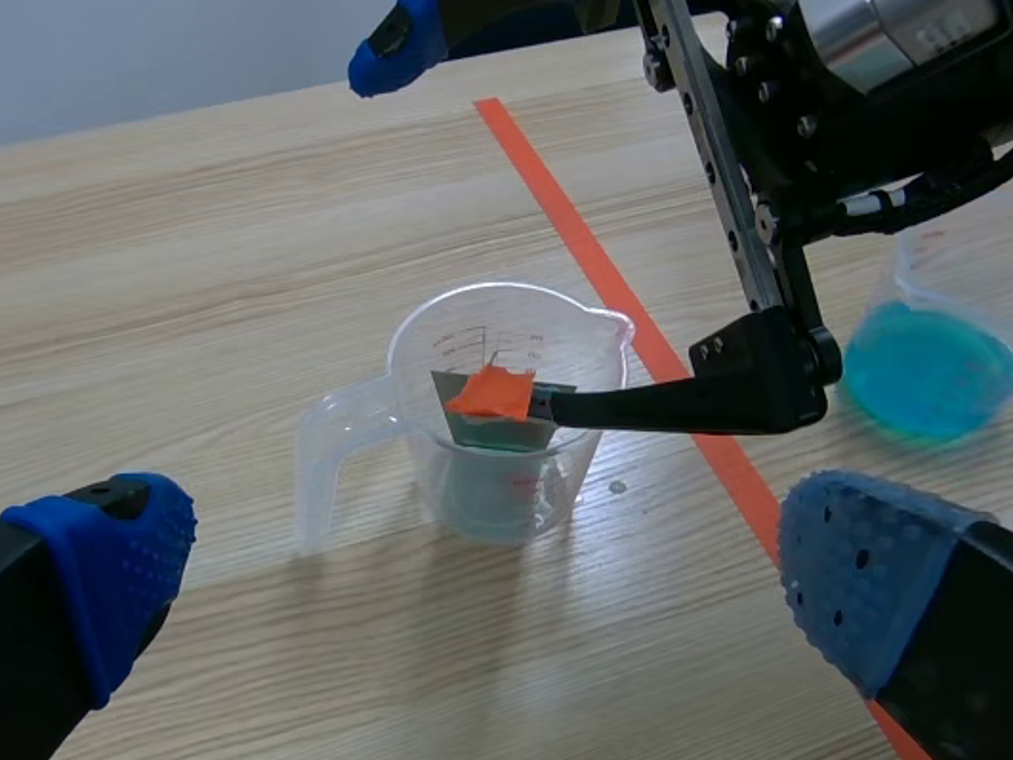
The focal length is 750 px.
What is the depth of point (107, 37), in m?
0.917
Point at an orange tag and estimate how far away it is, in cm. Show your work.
Pixel: (495, 392)
Opposite edges: (464, 388), (529, 397)
Size in pixels = sqrt((529 - 464)^2 + (397 - 388)^2) = 66 px
Real size ≈ 2.4 cm
Distance from the camera = focal length * real size / size in pixels = 750 * 2.4 / 66 = 27.3 cm
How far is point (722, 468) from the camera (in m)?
0.366
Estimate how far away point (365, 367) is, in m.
0.408
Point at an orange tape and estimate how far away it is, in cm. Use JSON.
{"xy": [733, 468], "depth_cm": 36.6}
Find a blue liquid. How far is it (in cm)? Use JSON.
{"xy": [928, 373], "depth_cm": 34.4}
